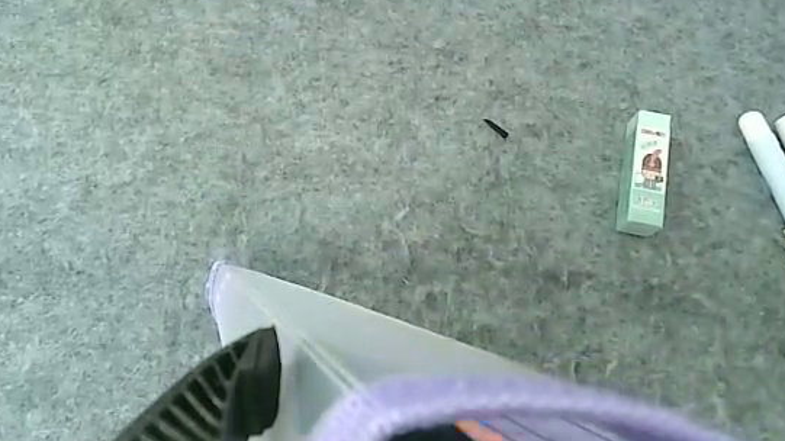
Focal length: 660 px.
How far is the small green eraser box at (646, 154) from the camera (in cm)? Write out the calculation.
Physical span ≈ 5.3 cm
Opposite edges: (638, 235), (651, 111)
Span in pixels = sqrt((651 - 638)^2 + (235 - 111)^2) = 125 px
Depth = focal length * physical span / span in pixels = 660 * 5.3 / 125 = 28.0 cm
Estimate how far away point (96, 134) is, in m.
0.272
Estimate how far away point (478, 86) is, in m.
0.281
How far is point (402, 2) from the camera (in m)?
0.281
